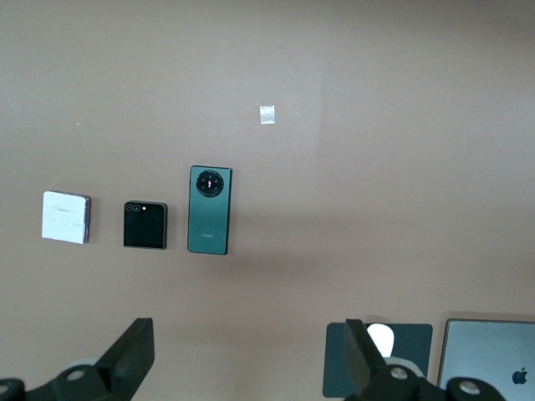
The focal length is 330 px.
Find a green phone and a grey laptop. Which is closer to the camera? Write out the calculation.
Green phone: at (211, 183), depth ≈ 56.2 cm
Grey laptop: at (493, 351), depth ≈ 63.2 cm
Comparison: 56.2 < 63.2
Closer: green phone
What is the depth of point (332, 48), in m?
0.54
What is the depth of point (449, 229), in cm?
59.2
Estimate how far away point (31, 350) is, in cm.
61.5
